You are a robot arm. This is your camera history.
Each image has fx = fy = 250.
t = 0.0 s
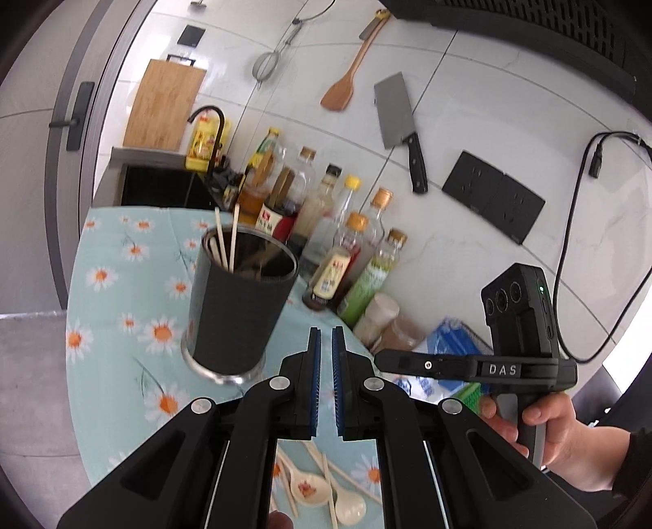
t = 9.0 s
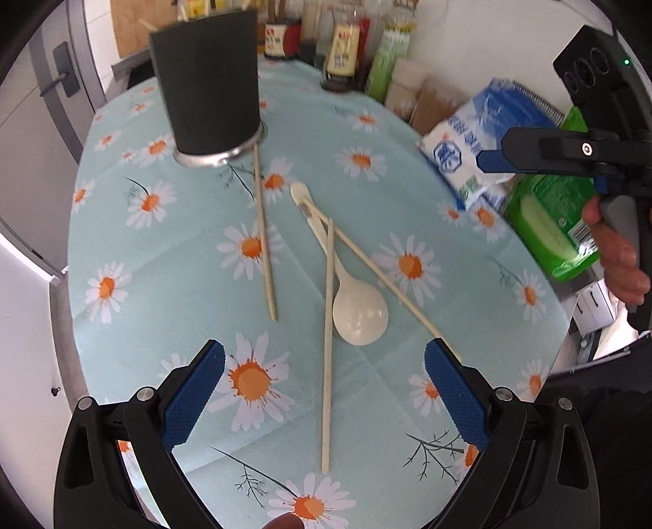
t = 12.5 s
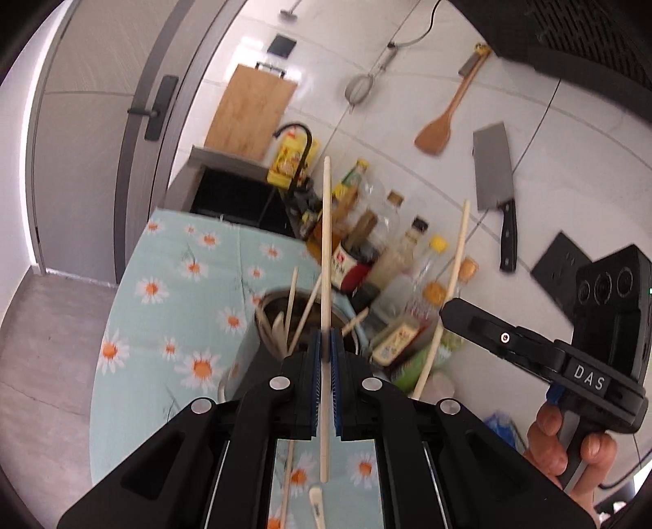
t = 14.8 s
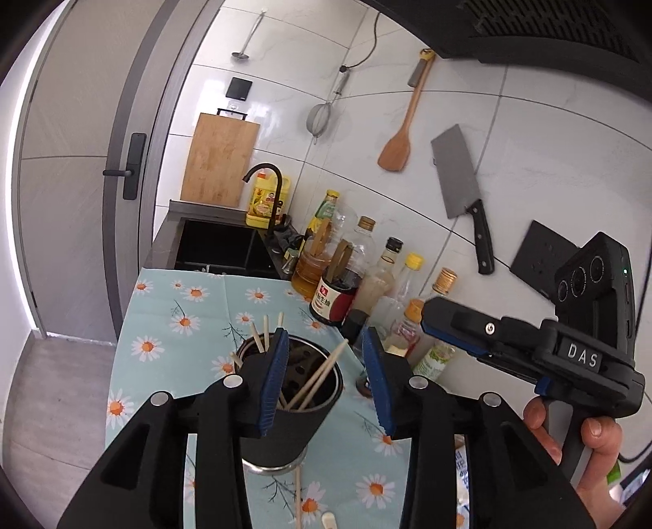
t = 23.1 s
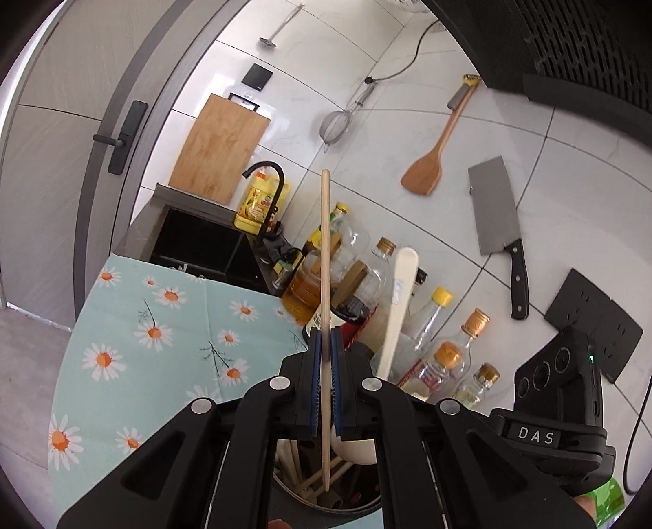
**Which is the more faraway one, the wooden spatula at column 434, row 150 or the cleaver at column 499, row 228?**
wooden spatula

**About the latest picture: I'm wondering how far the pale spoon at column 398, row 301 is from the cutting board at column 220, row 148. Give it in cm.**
86.5

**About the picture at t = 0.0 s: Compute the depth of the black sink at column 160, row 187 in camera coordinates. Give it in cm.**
80.3

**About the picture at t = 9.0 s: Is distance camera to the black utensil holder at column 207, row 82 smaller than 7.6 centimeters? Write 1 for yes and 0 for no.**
0

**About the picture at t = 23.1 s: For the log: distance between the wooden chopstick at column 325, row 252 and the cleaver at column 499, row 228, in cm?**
36.1

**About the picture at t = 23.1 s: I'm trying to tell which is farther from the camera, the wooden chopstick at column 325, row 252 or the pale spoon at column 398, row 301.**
pale spoon

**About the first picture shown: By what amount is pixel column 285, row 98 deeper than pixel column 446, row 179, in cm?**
30.3

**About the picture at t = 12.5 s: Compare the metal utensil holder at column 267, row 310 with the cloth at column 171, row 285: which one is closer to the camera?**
metal utensil holder

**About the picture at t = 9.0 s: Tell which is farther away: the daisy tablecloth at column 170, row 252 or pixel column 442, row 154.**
pixel column 442, row 154

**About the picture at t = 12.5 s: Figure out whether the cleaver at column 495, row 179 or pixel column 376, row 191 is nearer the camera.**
cleaver at column 495, row 179

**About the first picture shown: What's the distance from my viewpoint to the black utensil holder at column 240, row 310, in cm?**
22.3

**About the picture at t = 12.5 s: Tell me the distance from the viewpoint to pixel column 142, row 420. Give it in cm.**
19.0

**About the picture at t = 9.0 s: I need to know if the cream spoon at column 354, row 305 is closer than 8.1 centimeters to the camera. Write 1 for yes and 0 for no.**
0

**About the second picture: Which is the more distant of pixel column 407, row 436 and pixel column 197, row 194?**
pixel column 197, row 194

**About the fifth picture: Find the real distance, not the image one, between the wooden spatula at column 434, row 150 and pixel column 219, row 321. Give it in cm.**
57.5

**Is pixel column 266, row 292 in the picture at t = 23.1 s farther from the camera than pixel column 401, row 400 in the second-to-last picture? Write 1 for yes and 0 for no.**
1

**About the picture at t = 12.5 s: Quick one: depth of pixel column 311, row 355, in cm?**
9.8

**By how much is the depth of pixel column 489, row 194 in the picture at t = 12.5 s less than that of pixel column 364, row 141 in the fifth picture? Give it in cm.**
34.9

